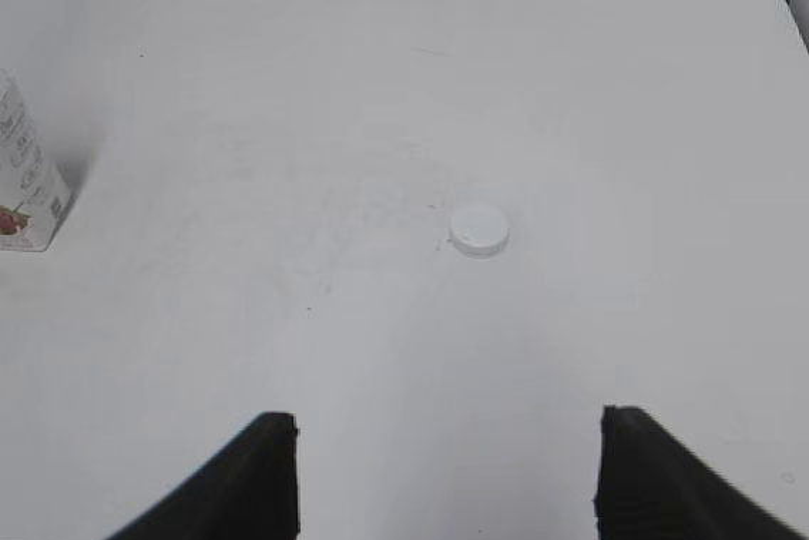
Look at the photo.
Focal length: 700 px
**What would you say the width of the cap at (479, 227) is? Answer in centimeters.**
about 4.0 centimeters

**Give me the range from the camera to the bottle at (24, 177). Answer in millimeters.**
about 413 millimeters

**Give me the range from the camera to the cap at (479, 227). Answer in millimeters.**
about 468 millimeters

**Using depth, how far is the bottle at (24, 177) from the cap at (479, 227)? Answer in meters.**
about 0.274 meters

